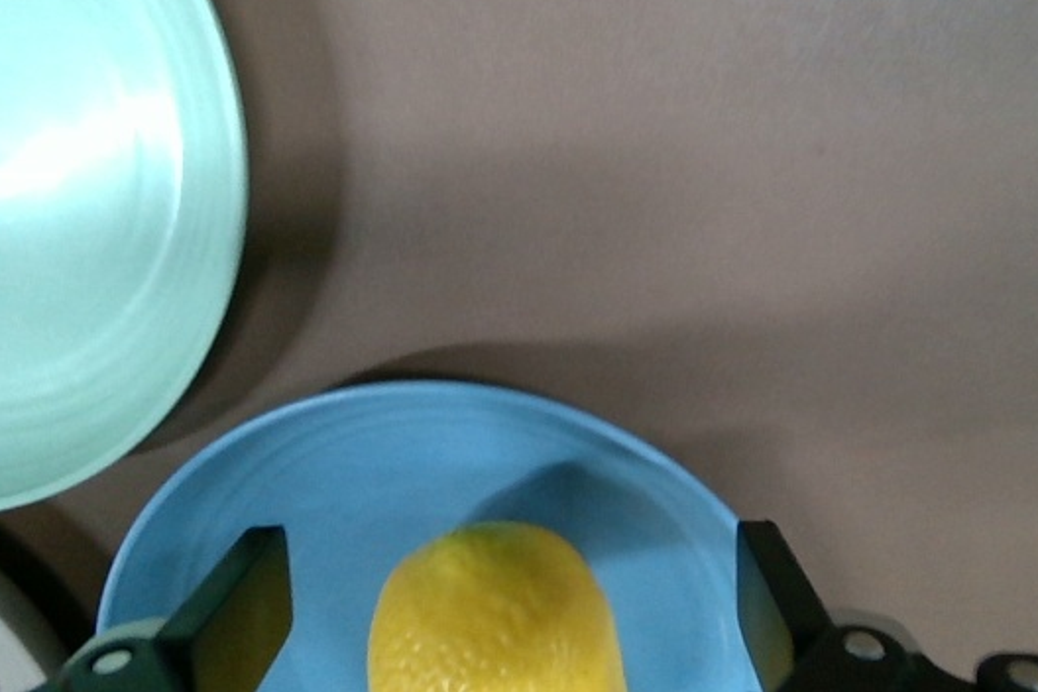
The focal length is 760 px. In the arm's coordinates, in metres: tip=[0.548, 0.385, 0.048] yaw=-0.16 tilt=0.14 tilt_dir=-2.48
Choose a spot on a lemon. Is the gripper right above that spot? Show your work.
Lemon: pixel (498, 634)
Where the gripper would land: (535, 456)
Offset right in the picture ≈ -0.004 m
Offset up in the picture ≈ -0.022 m
Picture right, in the arm's axes = (cos(yaw), sin(yaw)) = (cos(-0.16), sin(-0.16)) = (0.987, -0.159)
Picture up, in the arm's axes = (-sin(yaw), cos(yaw)) = (0.159, 0.987)
Move = offset right × picture right + offset up × picture up = -0.004 × (0.987, -0.159) + (-0.022) × (0.159, 0.987) = (-0.007, -0.021) m
New position = tip + move = (0.548, 0.385) + (-0.007, -0.021) = (0.541, 0.364) m
Distance to move = √((-0.007)² + (-0.021)²) = 0.022 m
Lined up (within 0.02 m)? 0.022 ≥ 0.02, so no
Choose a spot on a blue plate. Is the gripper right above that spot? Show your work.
Blue plate: pixel (327, 470)
Where the gripper would land: (535, 456)
Offset right in the picture ≈ -0.058 m
Offset up in the picture ≈ -0.007 m
Picture right, in the arm's axes = (cos(yaw), sin(yaw)) = (cos(-0.16), sin(-0.16)) = (0.987, -0.159)
Picture up, in the arm's axes = (-sin(yaw), cos(yaw)) = (0.159, 0.987)
Move = offset right × picture right + offset up × picture up = -0.058 × (0.987, -0.159) + (-0.007) × (0.159, 0.987) = (-0.058, 0.002) m
New position = tip + move = (0.548, 0.385) + (-0.058, 0.002) = (0.490, 0.387) m
Distance to move = √((-0.058)² + 0.002²) = 0.058 m
Lined up (within 0.02 m)? 0.058 ≥ 0.02, so no
